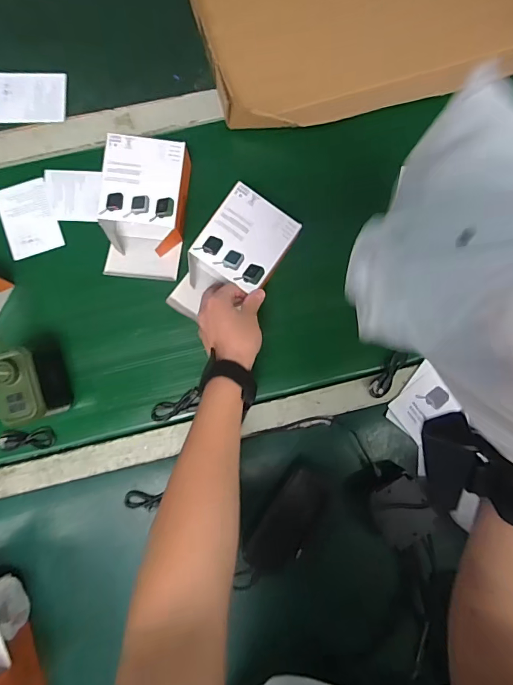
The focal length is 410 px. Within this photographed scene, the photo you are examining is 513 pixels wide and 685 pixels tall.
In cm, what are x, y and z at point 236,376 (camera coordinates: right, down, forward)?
(-2.0, 3.5, 42.2)

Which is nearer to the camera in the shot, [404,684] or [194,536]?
[194,536]

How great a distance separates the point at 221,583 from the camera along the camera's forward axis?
322mm

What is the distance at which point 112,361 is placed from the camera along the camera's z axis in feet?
1.828

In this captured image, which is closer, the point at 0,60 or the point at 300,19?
the point at 0,60

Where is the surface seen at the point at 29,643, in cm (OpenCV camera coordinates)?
(-29.0, 38.3, 51.6)

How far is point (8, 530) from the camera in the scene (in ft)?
1.769

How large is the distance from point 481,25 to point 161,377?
2.359ft

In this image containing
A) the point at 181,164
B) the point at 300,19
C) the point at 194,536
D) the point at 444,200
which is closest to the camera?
the point at 444,200

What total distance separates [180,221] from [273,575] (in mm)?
474

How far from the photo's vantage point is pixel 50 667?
52.5cm

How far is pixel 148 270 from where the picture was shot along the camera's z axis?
0.547 metres

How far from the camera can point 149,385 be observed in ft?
1.816

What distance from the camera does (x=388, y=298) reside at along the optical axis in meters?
0.194

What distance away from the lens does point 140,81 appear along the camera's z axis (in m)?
0.580

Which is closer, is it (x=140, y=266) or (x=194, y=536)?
(x=194, y=536)

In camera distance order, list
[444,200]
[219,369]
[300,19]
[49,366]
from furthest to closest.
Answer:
1. [300,19]
2. [49,366]
3. [219,369]
4. [444,200]

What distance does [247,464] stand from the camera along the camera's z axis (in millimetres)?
547

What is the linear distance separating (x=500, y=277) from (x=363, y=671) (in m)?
0.606

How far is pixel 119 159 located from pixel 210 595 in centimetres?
48.3

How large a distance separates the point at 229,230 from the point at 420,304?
352mm

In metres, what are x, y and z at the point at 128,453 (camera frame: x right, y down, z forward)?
(-0.172, 0.150, 0.546)

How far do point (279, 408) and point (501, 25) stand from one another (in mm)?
662
